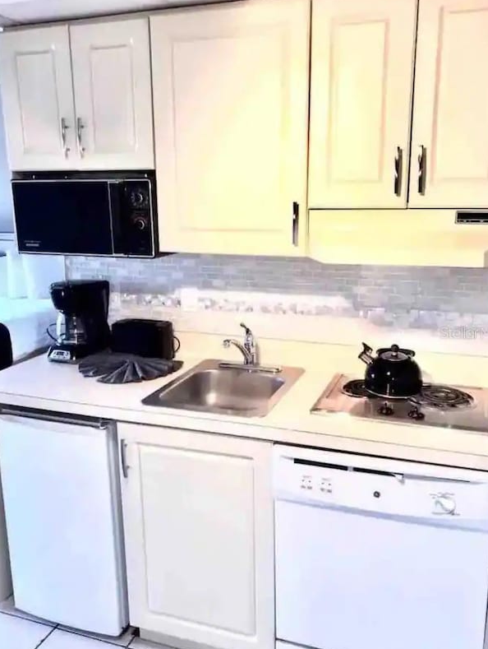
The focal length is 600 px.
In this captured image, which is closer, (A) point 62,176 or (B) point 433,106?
(B) point 433,106

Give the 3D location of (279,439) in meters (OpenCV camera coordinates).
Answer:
(0.10, 0.33, 1.73)

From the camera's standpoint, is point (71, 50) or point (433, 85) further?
point (71, 50)

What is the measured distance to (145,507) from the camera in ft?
6.40

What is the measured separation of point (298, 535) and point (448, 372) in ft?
2.61

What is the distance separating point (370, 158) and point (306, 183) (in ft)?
0.69

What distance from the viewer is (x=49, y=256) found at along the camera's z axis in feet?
8.30

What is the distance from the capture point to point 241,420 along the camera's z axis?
1.78 m

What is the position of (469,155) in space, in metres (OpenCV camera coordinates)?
(0.64, -0.48, 1.71)

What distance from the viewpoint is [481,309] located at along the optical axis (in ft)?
6.72

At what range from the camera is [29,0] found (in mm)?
1821

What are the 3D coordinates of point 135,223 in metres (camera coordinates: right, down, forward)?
(-0.38, -0.35, 2.09)

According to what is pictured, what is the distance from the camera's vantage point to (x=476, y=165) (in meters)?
1.71

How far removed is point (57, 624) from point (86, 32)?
2.09 meters

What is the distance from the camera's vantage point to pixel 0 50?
214 centimetres

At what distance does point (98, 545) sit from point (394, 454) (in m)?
1.06

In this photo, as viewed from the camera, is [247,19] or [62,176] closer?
[247,19]

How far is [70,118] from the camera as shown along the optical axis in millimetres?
2122

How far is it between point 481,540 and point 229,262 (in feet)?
4.31

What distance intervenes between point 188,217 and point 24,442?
95 centimetres

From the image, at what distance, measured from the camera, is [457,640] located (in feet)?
5.43
